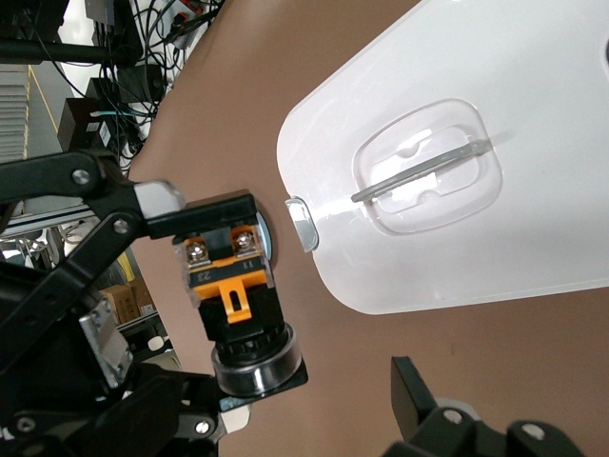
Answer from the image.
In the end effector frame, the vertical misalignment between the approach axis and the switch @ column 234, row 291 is 2.6 centimetres up.
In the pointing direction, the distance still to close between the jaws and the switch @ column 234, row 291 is 2.4 centimetres.
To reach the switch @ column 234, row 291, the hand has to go left.
